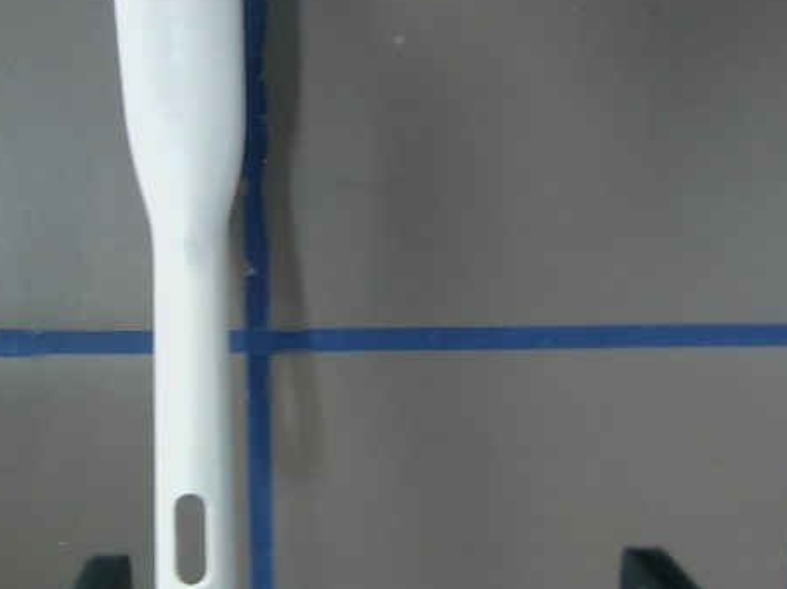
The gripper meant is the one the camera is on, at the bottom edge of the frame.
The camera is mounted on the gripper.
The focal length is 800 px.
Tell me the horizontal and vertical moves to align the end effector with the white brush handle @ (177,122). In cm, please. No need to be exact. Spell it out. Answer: Five centimetres to the left and ten centimetres up.
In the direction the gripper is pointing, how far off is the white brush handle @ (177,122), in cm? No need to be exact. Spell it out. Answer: Ten centimetres.
